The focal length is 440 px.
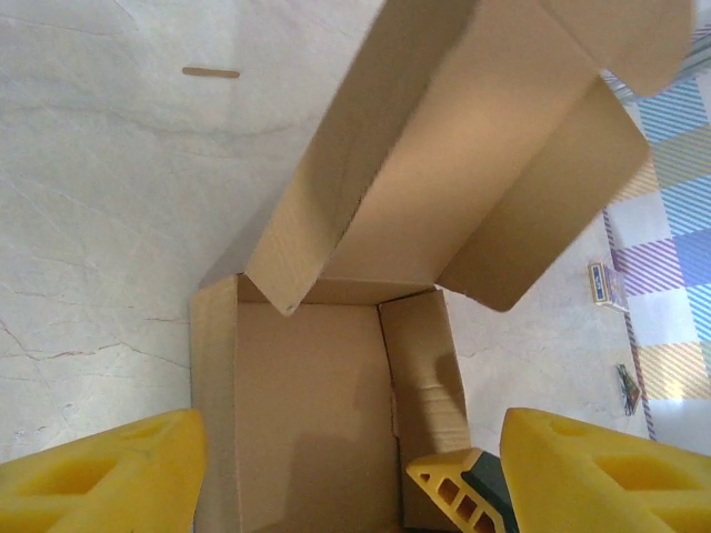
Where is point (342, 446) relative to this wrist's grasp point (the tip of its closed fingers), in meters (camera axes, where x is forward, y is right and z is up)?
(0.181, -0.005, -0.077)

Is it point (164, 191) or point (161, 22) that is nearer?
point (164, 191)

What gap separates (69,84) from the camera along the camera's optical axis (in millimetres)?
214

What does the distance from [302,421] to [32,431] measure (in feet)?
0.44

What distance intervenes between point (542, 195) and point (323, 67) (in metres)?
0.20

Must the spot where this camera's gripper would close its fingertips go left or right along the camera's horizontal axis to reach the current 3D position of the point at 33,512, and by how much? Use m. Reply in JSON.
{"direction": "left", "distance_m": 0.043}

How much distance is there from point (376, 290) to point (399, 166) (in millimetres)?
96

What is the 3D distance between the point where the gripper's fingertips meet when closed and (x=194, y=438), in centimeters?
3.3

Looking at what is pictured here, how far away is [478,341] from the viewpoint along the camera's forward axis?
0.40 metres

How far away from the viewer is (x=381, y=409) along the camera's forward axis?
0.991ft

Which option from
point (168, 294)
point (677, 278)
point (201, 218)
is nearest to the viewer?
point (168, 294)

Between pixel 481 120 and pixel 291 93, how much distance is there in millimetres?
163

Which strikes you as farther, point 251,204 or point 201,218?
point 251,204

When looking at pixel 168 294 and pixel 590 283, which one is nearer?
pixel 168 294

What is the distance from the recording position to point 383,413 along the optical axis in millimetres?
303

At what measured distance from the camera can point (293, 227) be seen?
0.16 meters

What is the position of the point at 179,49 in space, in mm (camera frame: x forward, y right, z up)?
(261, -103, 132)

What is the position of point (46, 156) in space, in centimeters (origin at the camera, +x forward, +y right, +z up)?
(20.0, -14.1, 5.2)

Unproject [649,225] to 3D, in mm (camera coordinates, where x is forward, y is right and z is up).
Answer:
(762, 530, 74)

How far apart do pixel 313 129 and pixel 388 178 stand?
0.469 feet

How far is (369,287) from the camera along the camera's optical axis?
260 millimetres

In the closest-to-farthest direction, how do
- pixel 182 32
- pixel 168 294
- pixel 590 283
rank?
1. pixel 168 294
2. pixel 182 32
3. pixel 590 283

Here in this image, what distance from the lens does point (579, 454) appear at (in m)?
0.07

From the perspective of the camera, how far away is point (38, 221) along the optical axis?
0.19m

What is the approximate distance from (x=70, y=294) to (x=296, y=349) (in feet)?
0.41

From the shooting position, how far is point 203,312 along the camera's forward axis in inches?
8.25

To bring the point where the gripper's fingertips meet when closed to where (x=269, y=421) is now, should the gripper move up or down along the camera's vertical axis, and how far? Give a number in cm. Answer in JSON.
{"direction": "down", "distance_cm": 5.1}
